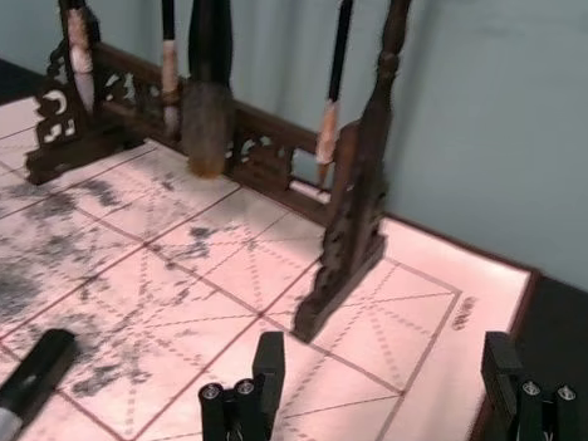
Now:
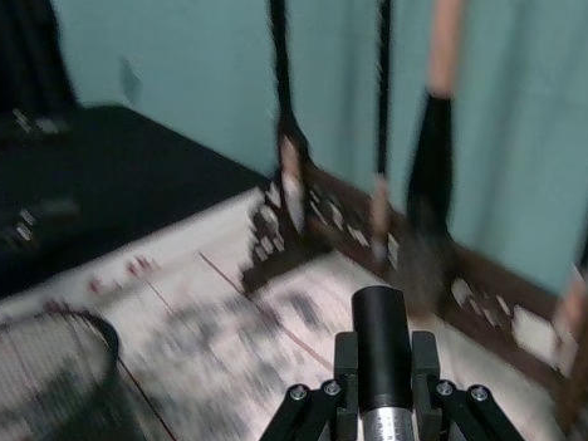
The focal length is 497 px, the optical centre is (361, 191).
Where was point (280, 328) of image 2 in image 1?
[74, 209]
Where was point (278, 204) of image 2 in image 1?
[65, 81]
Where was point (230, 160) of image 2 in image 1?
[14, 66]
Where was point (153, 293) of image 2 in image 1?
out of view
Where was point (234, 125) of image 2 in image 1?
[16, 26]
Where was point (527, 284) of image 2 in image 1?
[297, 127]
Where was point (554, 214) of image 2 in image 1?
hidden
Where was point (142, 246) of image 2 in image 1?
out of view
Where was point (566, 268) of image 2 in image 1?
hidden
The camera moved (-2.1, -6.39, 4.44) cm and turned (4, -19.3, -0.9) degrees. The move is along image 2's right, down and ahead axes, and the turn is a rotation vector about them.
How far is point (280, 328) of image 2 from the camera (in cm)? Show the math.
Same point in image 1: (74, 209)
Lens distortion: small
Without the rotation = (74, 209) rotated by (-4, 19.3, 0.9) degrees = (266, 237)
Parallax in y = 237 - 328 = -91 px
Pixels from centre = 237 - 191 = 46 px
Depth = (focal length * move down - pixels from centre * move ahead) / parallax = (497 * (-6.39) - 46 * 4.44) / (-91) = (-3175.83 - 204.24) / (-91) = -3380.07 / (-91) = 37.1 cm
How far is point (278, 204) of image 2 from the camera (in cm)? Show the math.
Same point in image 1: (65, 81)
Lens distortion: small
Without the rotation = (65, 81) rotated by (-4, 19.3, 0.9) degrees = (263, 126)
Parallax in y = 126 - 204 = -78 px
Pixels from centre = 126 - 191 = -65 px
Depth = (focal length * move down - pixels from centre * move ahead) / parallax = (497 * (-6.39) - (-65) * 4.44) / (-78) = (-3175.83 - (-288.6)) / (-78) = -2887.23 / (-78) = 37.0 cm
